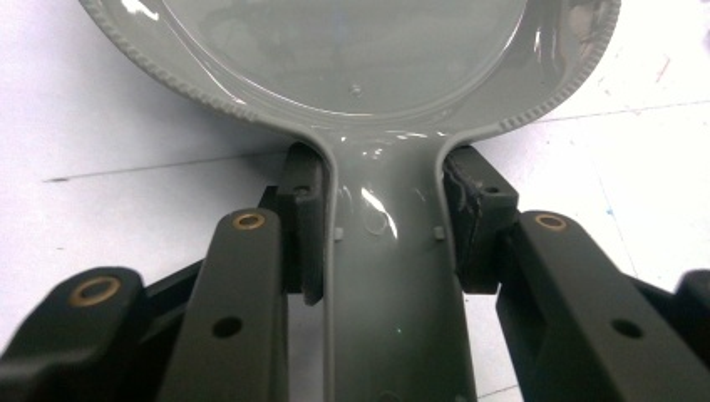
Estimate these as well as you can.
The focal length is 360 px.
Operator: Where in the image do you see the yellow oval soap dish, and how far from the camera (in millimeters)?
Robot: I can't answer that: there isn't a yellow oval soap dish in the photo.
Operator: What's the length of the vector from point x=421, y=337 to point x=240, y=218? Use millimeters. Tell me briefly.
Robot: About 49 mm.
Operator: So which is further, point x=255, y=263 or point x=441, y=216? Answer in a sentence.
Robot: Point x=441, y=216 lies farther out.
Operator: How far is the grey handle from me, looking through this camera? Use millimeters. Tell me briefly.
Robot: Close to 90 mm.
